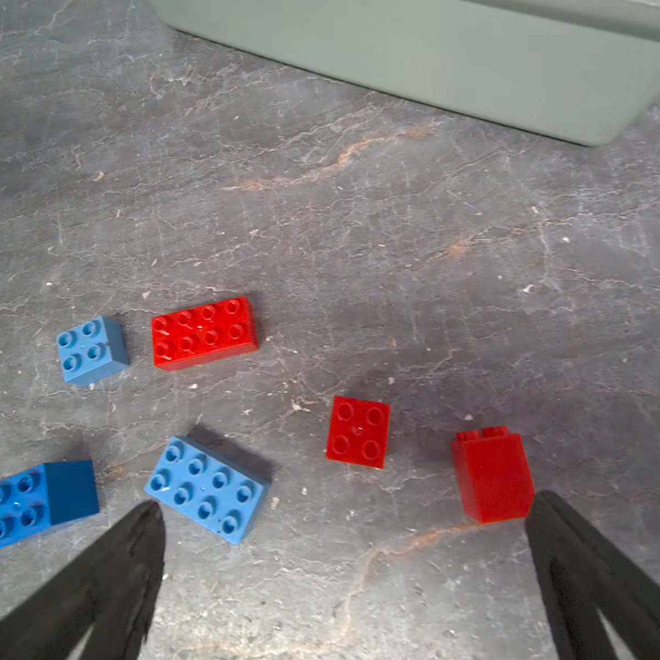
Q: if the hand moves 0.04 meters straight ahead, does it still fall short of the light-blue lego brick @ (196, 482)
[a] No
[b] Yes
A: b
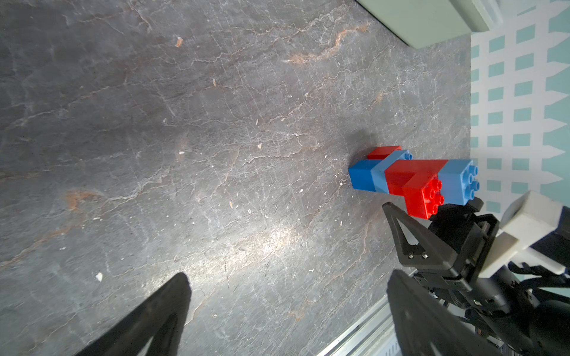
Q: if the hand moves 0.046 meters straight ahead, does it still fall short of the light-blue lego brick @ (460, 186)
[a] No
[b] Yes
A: b
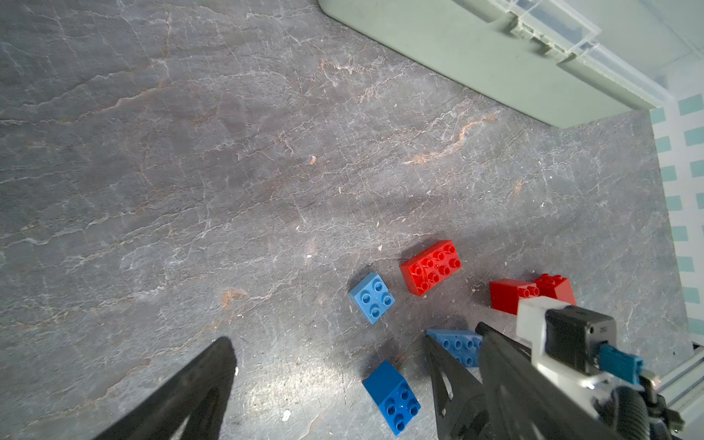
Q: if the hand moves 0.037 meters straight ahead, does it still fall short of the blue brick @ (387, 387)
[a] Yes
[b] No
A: a
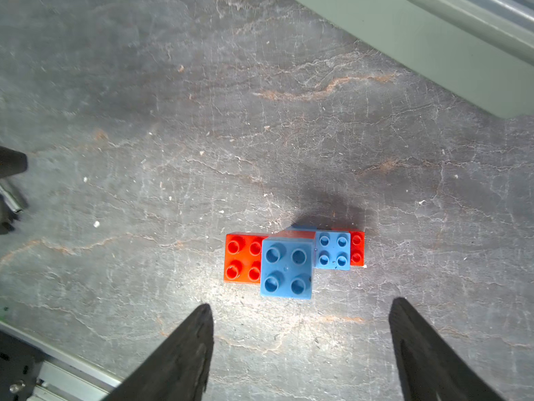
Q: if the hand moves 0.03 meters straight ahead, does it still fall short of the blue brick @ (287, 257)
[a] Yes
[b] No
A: a
